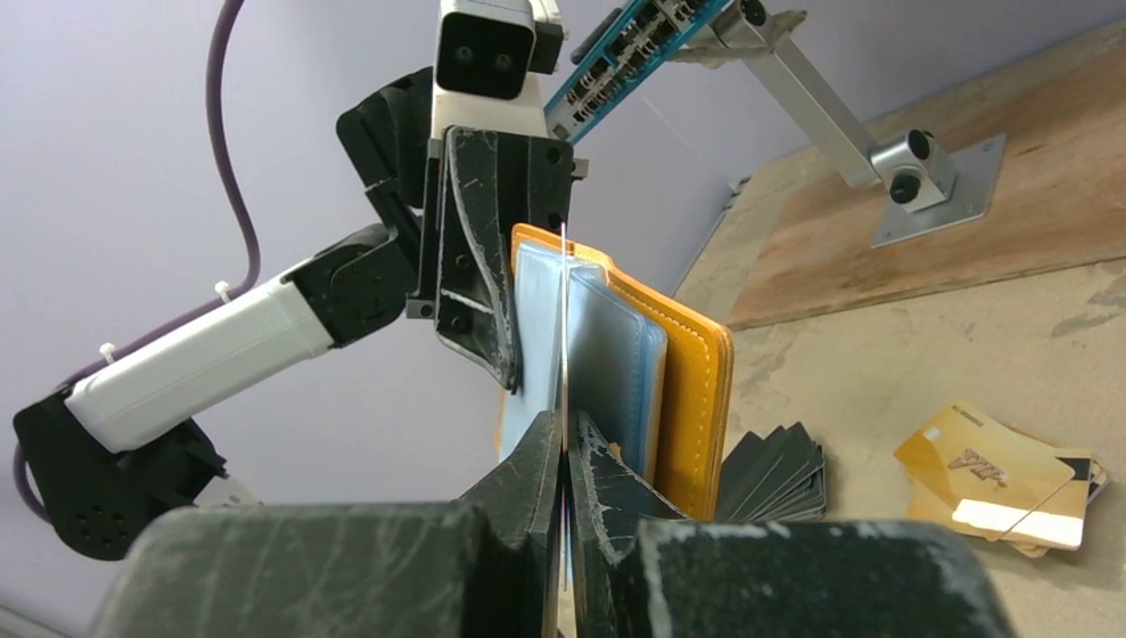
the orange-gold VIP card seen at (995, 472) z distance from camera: 31 centimeters
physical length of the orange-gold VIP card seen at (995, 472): 8 centimeters
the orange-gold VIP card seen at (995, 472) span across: 5 centimeters
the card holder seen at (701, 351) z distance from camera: 12 centimeters
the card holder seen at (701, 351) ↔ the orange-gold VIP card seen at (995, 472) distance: 30 centimeters
